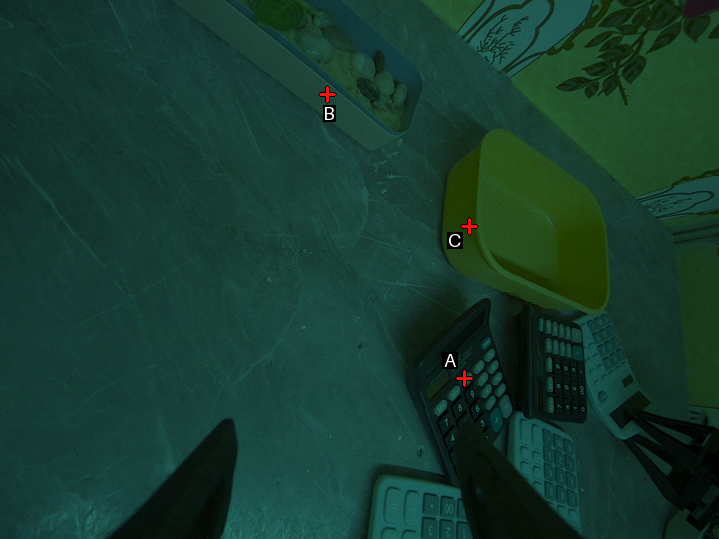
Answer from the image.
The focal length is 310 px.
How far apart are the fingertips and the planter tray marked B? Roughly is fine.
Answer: 27 centimetres
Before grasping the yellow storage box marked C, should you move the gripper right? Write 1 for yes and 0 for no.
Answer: 1
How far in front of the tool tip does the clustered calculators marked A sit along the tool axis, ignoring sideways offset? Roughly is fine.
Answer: 17 centimetres
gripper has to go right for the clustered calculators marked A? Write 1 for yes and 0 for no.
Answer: 1
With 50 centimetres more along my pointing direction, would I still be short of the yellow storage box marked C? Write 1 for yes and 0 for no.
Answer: 0
